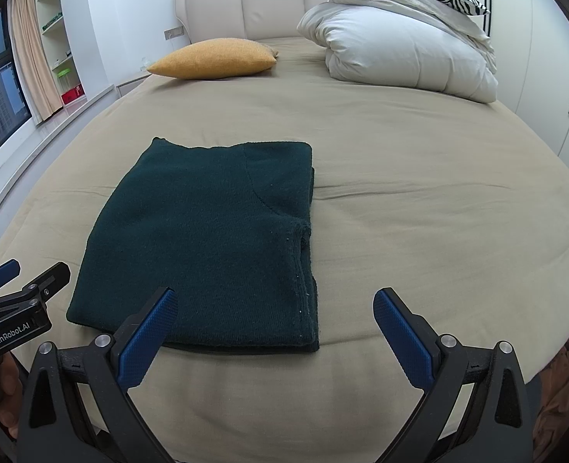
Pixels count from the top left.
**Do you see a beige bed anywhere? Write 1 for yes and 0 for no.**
1

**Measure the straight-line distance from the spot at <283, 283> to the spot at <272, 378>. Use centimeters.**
A straight line from the spot at <283, 283> to the spot at <272, 378> would be 7.1cm long.

